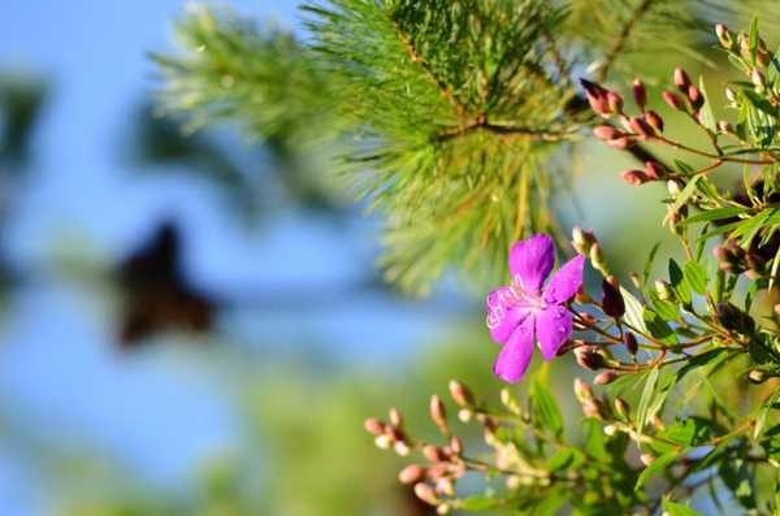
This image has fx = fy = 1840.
Query: The flower petal at (515, 354): how long in inches?
Result: Approx. 1.2 inches.
Query: How big is the purple flower along its longest side in inches?
Result: Approx. 2.7 inches.
